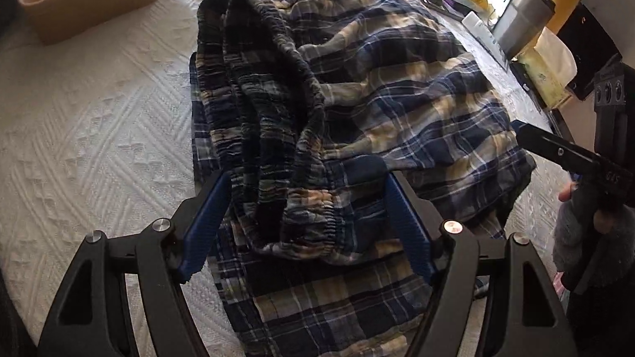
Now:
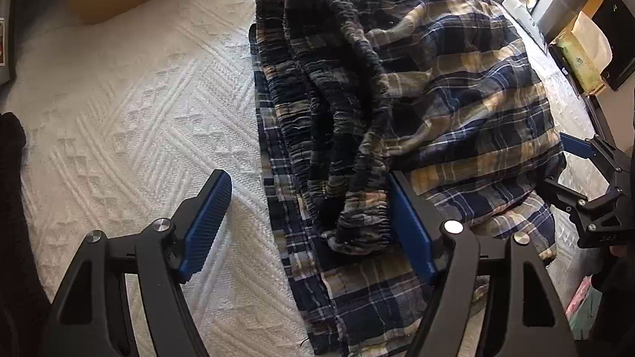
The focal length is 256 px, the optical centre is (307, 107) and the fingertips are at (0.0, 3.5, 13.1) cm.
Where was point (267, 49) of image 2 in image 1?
[206, 73]
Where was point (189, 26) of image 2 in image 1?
[136, 52]
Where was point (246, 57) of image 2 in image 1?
[186, 86]
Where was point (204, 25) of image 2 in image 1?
[150, 51]
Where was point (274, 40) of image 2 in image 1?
[212, 66]
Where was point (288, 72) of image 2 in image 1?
[224, 98]
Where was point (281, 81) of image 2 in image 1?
[217, 106]
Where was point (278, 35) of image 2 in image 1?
[217, 60]
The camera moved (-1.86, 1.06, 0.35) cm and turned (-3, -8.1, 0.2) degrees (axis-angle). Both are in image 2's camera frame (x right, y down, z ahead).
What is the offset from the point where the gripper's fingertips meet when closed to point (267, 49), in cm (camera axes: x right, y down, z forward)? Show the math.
In image 1: (206, 73)
Lens distortion: too large to triangulate
Estimated depth ≈ 15.2 cm
Right of the camera ≈ -2.5 cm
Down from the camera ≈ -3.6 cm
From the fingertips = (right, down, depth) − fingertips = (-2.5, -3.6, 15.2) − (0.0, 3.5, 13.1) = (-2.5, -7.1, 2.1) cm
Would closing now pinch that exact spot? no
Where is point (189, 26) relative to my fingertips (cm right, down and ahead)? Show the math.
In image 1: (136, 52)
Lens distortion: large, but it has little effect on this depth
Without the rotation = (136, 52) rotated by (3, 8.1, -0.2) degrees = (182, 43)
Disparity in y = 43 − 26 = 17 px
Pixels from centre = 43 − 107 = -64 px
Depth = (focal length × move down − pixels from centre × move ahead) ÷ disparity = (256 × 1.06 − (-64) × 0.35) ÷ 17 = (271.36 − (-22.4)) ÷ 17 = 293.76 ÷ 17 = 17.3 cm
Right of the camera ≈ -9.0 cm
Down from the camera ≈ -6.1 cm
From the fingertips = (right, down, depth) − fingertips = (-9.0, -6.1, 17.3) − (0.0, 3.5, 13.1) = (-9.0, -9.6, 4.2) cm
Would closing now pinch that exact spot? no
